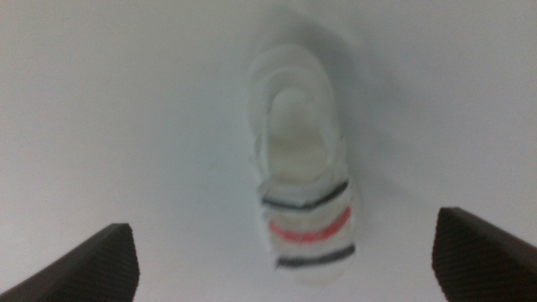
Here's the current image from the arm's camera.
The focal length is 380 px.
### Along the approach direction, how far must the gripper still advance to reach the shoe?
5.4 centimetres

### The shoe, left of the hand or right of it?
right

